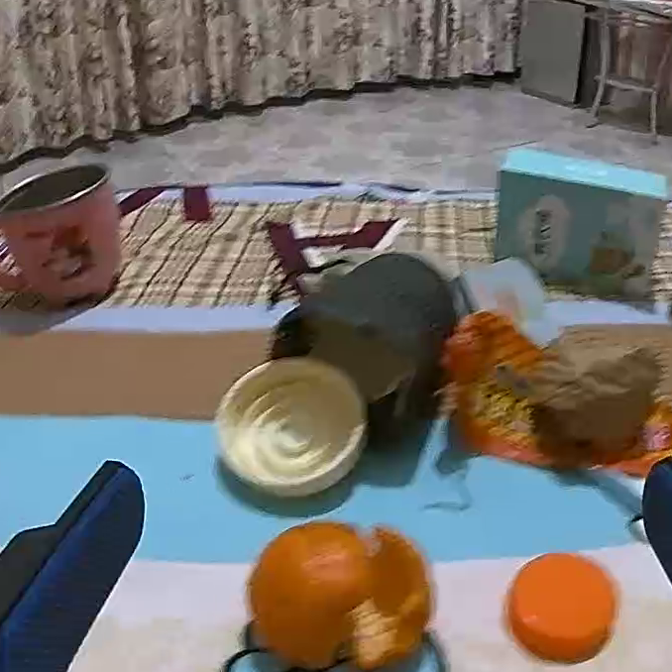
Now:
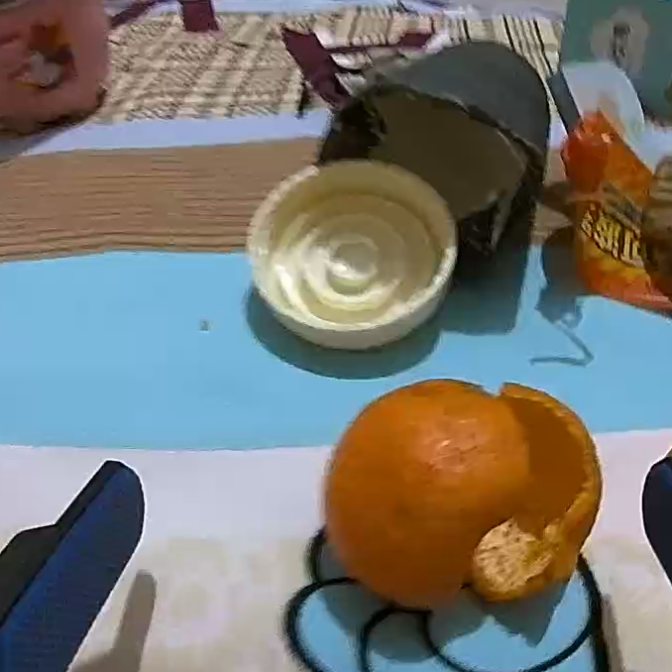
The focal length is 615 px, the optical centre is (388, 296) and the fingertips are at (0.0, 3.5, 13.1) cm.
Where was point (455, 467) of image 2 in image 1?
[319, 573]
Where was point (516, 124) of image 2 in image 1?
[402, 335]
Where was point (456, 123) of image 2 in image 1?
[362, 335]
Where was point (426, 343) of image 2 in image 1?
[345, 493]
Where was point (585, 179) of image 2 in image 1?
[464, 371]
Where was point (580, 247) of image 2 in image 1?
[473, 418]
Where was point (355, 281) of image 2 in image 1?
[294, 448]
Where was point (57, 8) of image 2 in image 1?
[78, 213]
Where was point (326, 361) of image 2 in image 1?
[273, 504]
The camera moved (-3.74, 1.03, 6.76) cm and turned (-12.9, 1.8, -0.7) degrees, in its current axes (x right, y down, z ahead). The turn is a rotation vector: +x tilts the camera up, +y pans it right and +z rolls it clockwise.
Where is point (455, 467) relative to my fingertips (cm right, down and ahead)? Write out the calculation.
Match in image 1: (319, 573)
Lens distortion: significant, but it mostly cancels in the depth
With the camera's turn undone = (319, 573) rotated by (12.9, -1.8, 0.7) degrees = (302, 419)
Disparity in x = 302 - 455 = -153 px
Pixels from centre = 302 - 388 = -86 px
Depth = (focal length * move right - pixels from centre * move ahead) / disparity = (615 * (-3.74) - (-86) * 6.76) / (-153) = (-2300.1 - (-581.36)) / (-153) = -1718.74 / (-153) = 11.2 cm
Right of the camera = (x - centre x) * depth / focal length = (455 - 388) * 11.2 / 615 = 1.2 cm
Down from the camera = (y - centre y) * depth / focal length = (467 - 296) * 11.2 / 615 = 3.1 cm
From the fingertips = (right, down, depth) - fingertips = (1.2, 3.1, 11.2) - (0.0, 3.5, 13.1) = (1.2, -0.4, -1.9) cm
Would closing now pinch that exact spot? yes
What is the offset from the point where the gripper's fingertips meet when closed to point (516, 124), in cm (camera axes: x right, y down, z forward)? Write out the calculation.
Match in image 1: (402, 335)
Lens distortion: small
With the camera's turn undone = (402, 335) rotated by (12.9, -1.8, 0.7) degrees = (383, 196)
Disparity in x = 383 - 516 = -133 px
Pixels from centre = 383 - 388 = -5 px
Depth = (focal length * move right - pixels from centre * move ahead) / disparity = (615 * (-3.74) - (-5) * 6.76) / (-133) = (-2300.1 - (-33.8)) / (-133) = -2266.3 / (-133) = 17.0 cm
Right of the camera ~ 3.7 cm
Down from the camera ~ -5.0 cm
From the fingertips = (right, down, depth) - fingertips = (3.7, -5.0, 17.0) - (0.0, 3.5, 13.1) = (3.7, -8.5, 3.9) cm
Would closing now pinch that exact spot? no
